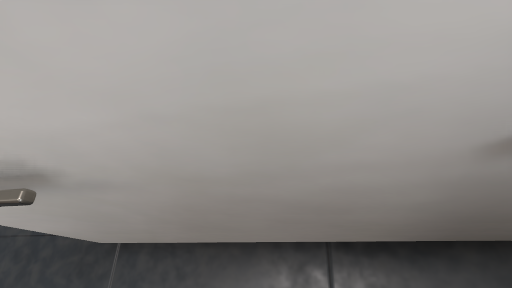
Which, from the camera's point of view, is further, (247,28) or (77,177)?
(77,177)

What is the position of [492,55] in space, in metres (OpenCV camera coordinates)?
(0.107, -0.040, 0.129)

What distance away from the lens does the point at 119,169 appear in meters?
0.278

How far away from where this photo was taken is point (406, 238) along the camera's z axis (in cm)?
61.8

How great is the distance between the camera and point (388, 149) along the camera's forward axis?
8.69 inches

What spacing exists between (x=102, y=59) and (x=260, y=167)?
159 millimetres

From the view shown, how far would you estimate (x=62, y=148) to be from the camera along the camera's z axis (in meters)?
0.236

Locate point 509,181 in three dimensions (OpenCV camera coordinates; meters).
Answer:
(0.246, 0.036, 0.278)

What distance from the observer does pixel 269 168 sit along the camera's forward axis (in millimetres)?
264

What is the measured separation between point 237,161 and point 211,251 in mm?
620

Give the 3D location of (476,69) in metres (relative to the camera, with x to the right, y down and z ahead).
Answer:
(0.106, -0.036, 0.138)

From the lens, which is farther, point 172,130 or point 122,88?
point 172,130

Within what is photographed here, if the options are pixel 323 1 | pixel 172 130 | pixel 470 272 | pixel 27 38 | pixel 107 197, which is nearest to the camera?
pixel 323 1

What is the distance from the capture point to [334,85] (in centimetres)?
15.2

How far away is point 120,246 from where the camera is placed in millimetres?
874

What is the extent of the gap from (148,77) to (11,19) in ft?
0.188

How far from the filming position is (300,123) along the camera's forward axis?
0.189m

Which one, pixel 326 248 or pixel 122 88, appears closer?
pixel 122 88

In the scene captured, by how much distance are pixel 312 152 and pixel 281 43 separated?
0.394 feet

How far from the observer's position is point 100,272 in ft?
2.802

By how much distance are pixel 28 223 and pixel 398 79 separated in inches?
27.97

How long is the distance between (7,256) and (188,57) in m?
1.236

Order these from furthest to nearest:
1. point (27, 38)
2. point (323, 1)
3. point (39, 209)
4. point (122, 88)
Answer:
1. point (39, 209)
2. point (122, 88)
3. point (27, 38)
4. point (323, 1)
